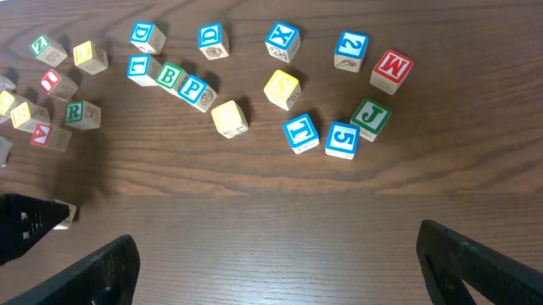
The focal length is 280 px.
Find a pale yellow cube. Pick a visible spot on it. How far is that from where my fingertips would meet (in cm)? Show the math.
Where the fingertips would meet: pixel (268, 252), depth ≈ 9.5 cm
Pale yellow cube: pixel (230, 117), depth ≈ 31.1 cm
Forward = object depth - fingertip depth = 31.1 - 9.5 = 21.6 cm
Right of the fingertips ≈ -4.3 cm
Down from the fingertips ≈ -7.3 cm
Straight-line distance = √(forward² + right² + down²) = √(21.6² + (-4.3)² + (-7.3)²) = 23.2 cm
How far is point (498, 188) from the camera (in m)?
0.266
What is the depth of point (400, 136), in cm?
29.6
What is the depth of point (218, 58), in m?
0.366
